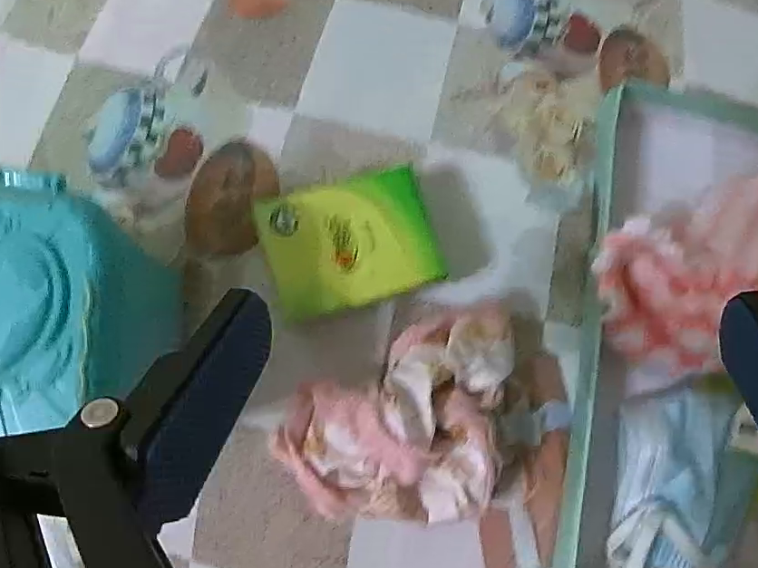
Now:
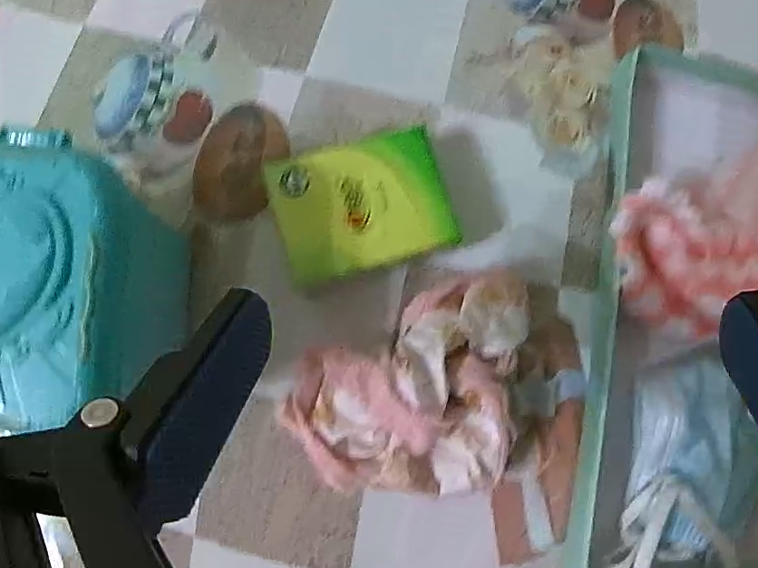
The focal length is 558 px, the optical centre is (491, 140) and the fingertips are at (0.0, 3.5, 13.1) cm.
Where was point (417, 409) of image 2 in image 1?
[405, 441]
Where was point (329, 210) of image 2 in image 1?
[318, 249]
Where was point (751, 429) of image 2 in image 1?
[738, 450]
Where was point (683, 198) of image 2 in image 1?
[665, 235]
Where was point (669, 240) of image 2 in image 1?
[652, 276]
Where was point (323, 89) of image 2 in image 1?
[311, 126]
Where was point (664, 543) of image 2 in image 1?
out of view
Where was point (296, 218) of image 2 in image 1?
[285, 257]
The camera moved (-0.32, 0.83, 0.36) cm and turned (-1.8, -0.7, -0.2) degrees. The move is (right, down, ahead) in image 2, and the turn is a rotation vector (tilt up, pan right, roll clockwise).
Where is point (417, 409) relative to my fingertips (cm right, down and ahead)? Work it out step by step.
Match in image 1: (405, 441)
Lens distortion: too large to triangulate
Depth by eye ≈ 16.6 cm
Right of the camera ≈ -2.4 cm
Down from the camera ≈ 8.8 cm
Offset = (right, down, depth) − fingertips = (-2.4, 8.8, 16.6) − (0.0, 3.5, 13.1) = (-2.4, 5.3, 3.5) cm
Would the fingertips close on that exact spot? no
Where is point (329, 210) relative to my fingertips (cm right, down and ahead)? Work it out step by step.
Match in image 1: (318, 249)
Lens distortion: too large to triangulate
Depth by eye ≈ 19.0 cm
Right of the camera ≈ -5.7 cm
Down from the camera ≈ 2.5 cm
Offset = (right, down, depth) − fingertips = (-5.7, 2.5, 19.0) − (0.0, 3.5, 13.1) = (-5.7, -1.0, 5.9) cm
Would the fingertips close on that exact spot? no
